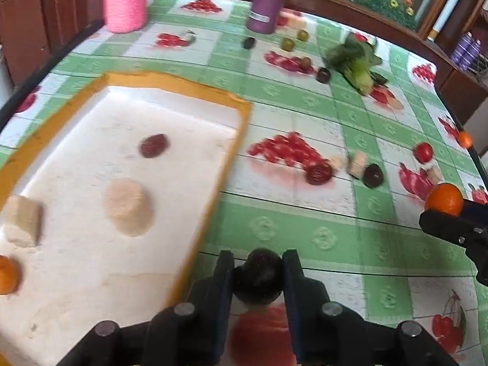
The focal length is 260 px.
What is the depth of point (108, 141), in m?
0.234
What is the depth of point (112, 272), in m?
0.171
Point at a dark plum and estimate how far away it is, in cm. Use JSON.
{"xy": [259, 274], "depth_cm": 10.5}
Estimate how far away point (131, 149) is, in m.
0.237
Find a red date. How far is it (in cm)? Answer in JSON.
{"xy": [153, 145], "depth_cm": 22.9}
